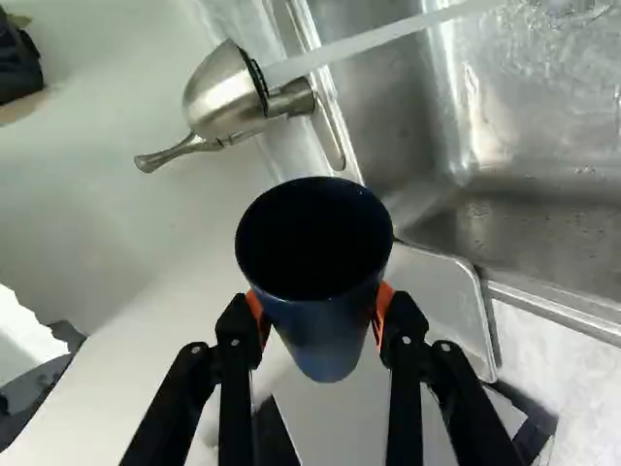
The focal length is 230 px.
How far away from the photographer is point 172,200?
40.9 centimetres

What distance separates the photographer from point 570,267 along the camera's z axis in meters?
0.23

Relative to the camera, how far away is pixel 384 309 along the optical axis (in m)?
0.15

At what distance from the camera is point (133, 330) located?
1.389 feet

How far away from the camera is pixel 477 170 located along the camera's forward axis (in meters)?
0.41

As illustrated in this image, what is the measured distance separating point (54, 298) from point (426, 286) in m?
0.60

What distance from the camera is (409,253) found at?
1.225 ft

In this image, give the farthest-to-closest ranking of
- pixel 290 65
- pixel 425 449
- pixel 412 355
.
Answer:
pixel 425 449 → pixel 290 65 → pixel 412 355

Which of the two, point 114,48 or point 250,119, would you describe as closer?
point 250,119

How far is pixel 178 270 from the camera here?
0.44 metres

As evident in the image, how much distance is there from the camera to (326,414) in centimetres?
40.8

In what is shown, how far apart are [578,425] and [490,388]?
10.2 cm

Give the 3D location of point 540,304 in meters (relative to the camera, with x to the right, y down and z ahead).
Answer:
(0.237, 0.065, 0.245)

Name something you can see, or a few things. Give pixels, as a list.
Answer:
- clear running water (378,36)

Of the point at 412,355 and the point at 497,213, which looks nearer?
the point at 412,355

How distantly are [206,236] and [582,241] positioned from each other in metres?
0.54

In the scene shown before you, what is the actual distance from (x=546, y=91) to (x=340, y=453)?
1.953 ft

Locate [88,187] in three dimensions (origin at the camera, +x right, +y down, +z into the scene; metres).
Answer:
(-0.359, -0.086, 0.355)
